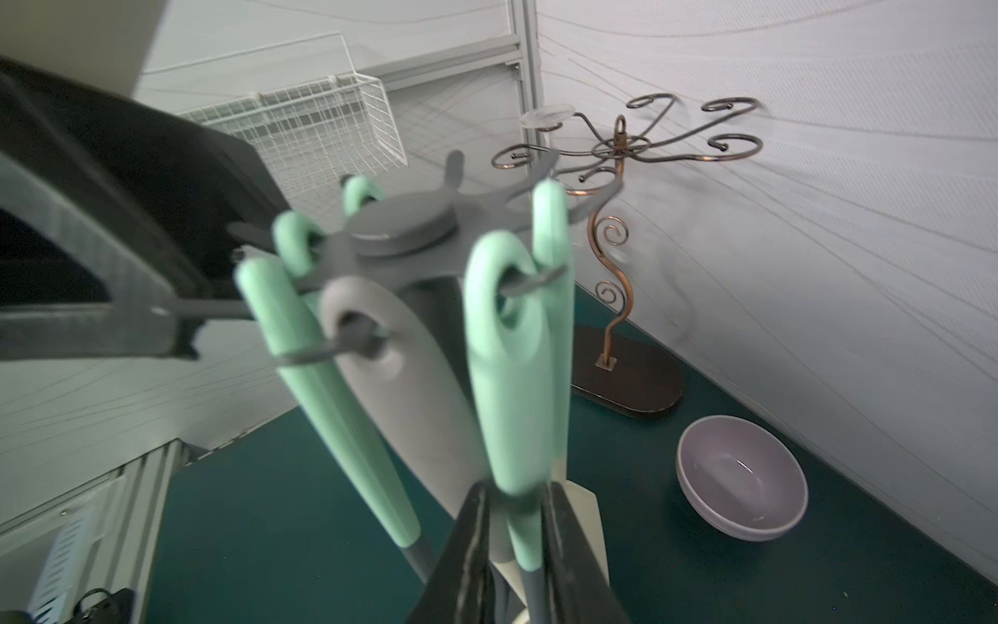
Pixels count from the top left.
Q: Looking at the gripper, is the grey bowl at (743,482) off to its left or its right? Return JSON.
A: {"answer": "right"}
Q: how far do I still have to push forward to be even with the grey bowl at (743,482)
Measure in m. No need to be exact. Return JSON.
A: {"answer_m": 0.21}
